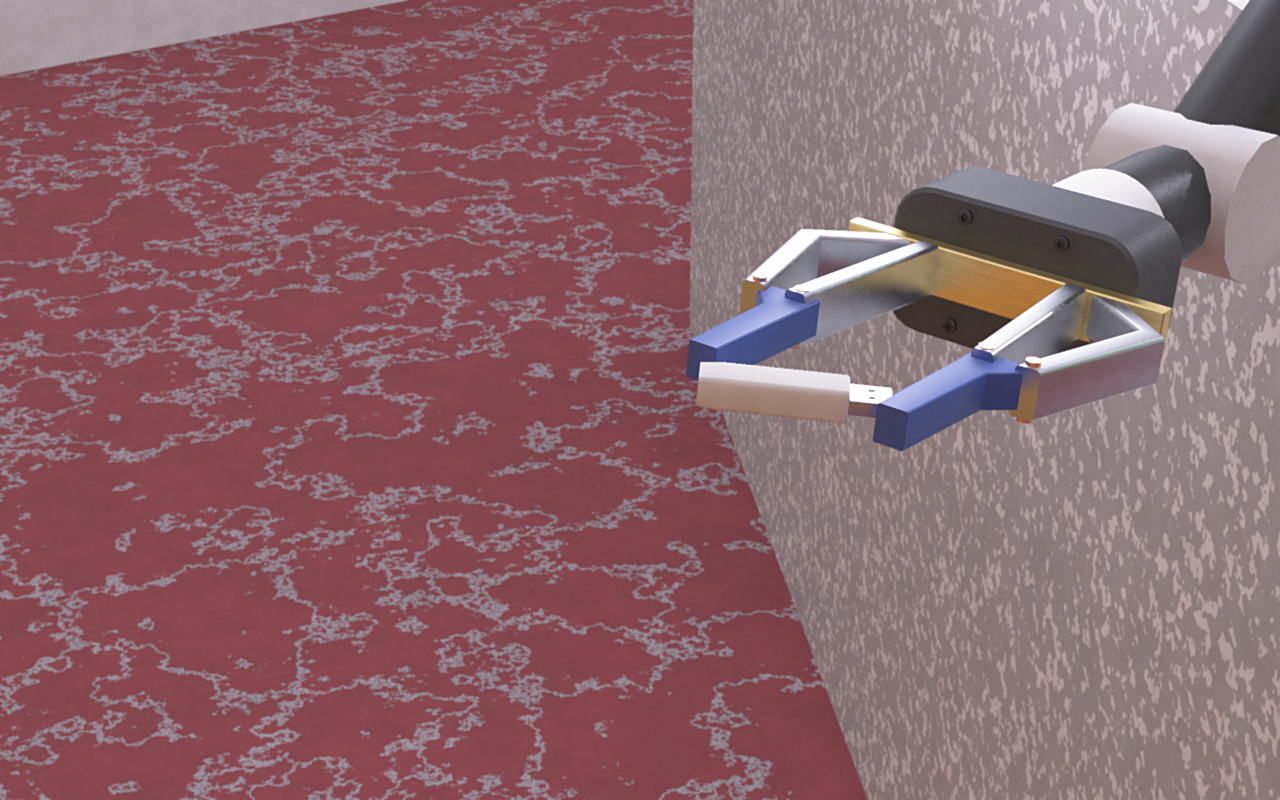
<question>Need depth of the USB stick at (785, 392) from the camera. Answer in a sentence.</question>
<answer>The USB stick at (785, 392) appears at a camera distance of 0.60 m.</answer>
<question>How far back from the lens is pixel (1201, 241)? Answer in a sentence.</question>
<answer>The distance between the camera and pixel (1201, 241) comes out to 0.79 m.</answer>
<question>How long would a straight line from pixel (876, 440) to the USB stick at (785, 392) be? Answer in a sentence.</question>
<answer>Taking depth into account, pixel (876, 440) and the USB stick at (785, 392) are 0.03 m apart.</answer>
<question>From the camera's point of view, is pixel (1221, 599) or pixel (876, 440) farther away? Answer in a sentence.</question>
<answer>Given pixel (876, 440) and pixel (1221, 599), the farther one from the lens is pixel (1221, 599).</answer>
